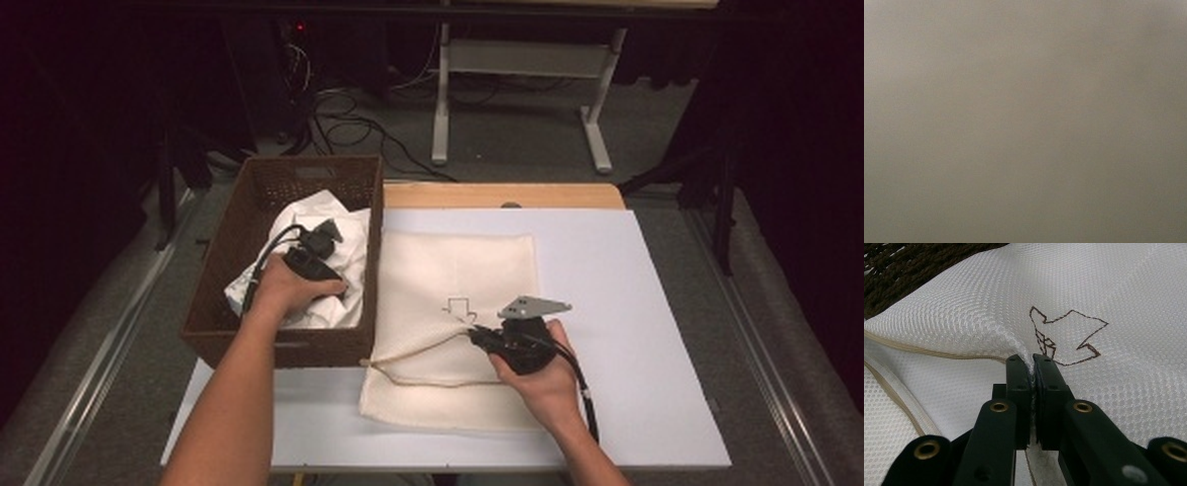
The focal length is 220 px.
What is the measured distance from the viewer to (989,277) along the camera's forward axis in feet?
0.569

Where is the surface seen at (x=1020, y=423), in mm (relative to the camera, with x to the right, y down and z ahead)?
(-2, 21, 79)

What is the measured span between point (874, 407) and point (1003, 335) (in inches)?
4.61

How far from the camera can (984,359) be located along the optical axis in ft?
0.484

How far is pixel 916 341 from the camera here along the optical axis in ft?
0.465

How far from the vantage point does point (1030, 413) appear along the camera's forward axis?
8.2 cm

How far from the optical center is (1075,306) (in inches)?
8.56

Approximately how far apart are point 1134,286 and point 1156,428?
152 mm

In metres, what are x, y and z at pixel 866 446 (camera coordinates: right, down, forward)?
(-0.108, 0.055, 0.140)

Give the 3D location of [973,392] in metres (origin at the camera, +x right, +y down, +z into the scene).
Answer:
(-0.037, 0.020, 0.154)

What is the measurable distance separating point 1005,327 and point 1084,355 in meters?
0.080

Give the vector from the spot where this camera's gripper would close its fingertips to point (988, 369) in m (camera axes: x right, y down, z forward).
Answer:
(-0.025, -0.003, 0.036)

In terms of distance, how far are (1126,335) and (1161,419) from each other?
8.6 cm

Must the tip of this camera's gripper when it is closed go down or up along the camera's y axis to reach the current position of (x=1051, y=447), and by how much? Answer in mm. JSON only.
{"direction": "down", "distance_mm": 23}

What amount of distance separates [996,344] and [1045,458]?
0.211 feet

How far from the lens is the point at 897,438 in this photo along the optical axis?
145 millimetres

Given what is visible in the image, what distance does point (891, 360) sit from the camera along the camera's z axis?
0.543ft

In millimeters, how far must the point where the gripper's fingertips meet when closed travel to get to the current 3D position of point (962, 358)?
53

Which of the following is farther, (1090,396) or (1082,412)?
(1090,396)

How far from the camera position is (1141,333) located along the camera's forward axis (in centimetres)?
19.3

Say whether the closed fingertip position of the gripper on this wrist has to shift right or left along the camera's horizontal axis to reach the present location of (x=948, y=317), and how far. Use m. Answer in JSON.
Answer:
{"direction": "left", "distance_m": 0.046}

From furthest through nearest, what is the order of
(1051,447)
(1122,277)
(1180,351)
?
(1122,277), (1180,351), (1051,447)

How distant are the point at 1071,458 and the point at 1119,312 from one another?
17.4cm

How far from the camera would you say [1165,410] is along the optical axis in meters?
0.129

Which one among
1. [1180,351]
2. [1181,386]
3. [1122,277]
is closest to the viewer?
[1181,386]

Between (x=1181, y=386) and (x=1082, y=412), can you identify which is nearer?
(x=1082, y=412)

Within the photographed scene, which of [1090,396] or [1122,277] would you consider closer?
[1090,396]
